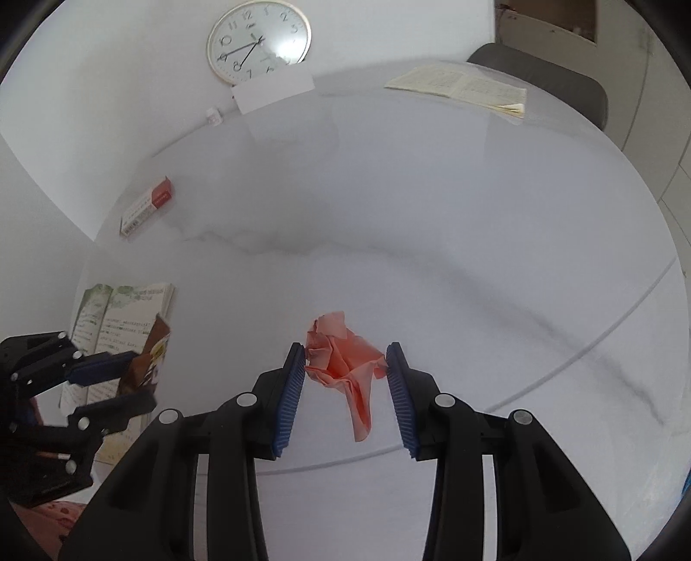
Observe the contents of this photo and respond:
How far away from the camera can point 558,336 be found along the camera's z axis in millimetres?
184

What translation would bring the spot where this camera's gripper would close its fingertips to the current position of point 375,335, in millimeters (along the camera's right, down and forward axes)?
(25, 7, 94)

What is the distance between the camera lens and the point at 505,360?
0.19 meters

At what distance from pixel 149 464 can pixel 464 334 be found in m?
0.22

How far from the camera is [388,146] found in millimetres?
344

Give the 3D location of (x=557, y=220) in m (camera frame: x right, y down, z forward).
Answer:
(0.256, -0.078, 0.238)

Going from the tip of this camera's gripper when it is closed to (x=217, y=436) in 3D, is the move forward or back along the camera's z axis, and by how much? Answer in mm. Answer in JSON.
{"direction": "back", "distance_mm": 68}

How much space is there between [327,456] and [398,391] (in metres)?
0.13

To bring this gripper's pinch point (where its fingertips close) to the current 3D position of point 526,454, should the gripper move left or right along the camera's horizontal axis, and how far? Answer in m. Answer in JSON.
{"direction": "right", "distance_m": 0.052}

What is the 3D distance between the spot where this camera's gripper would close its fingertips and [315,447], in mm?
114

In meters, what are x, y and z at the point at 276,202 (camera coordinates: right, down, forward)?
(-0.090, -0.108, 0.328)

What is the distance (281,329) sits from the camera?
242 millimetres

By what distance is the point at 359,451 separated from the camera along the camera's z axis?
0.18 metres

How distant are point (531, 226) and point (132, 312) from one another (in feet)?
1.70

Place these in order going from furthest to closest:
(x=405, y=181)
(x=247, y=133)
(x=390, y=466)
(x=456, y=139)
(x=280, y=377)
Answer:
(x=247, y=133), (x=456, y=139), (x=405, y=181), (x=390, y=466), (x=280, y=377)

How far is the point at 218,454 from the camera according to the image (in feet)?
0.18

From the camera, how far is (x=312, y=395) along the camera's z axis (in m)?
0.21

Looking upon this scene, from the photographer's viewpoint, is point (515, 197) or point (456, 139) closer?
point (515, 197)

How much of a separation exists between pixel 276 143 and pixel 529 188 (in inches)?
15.91

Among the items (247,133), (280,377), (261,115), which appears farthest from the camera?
(261,115)

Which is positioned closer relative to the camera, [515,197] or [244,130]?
[515,197]

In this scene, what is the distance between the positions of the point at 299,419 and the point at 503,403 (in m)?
0.17

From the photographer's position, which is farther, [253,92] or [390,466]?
[253,92]

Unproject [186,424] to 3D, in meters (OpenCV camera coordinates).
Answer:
(-0.052, 0.046, 0.067)

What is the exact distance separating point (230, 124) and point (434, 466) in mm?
721

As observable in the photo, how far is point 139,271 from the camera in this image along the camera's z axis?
332 millimetres

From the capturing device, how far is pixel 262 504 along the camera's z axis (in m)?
0.17
